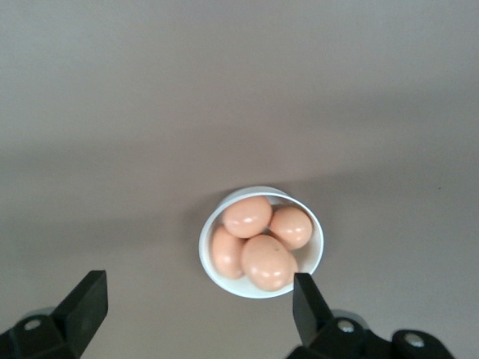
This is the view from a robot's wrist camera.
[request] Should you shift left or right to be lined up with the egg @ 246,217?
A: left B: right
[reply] B: right
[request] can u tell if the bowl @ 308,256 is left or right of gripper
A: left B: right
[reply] B: right
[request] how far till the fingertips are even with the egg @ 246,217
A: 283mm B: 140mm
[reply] B: 140mm
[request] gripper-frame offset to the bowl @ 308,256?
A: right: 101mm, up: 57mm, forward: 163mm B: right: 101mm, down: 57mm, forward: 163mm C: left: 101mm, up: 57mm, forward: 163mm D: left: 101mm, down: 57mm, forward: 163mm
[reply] B: right: 101mm, down: 57mm, forward: 163mm
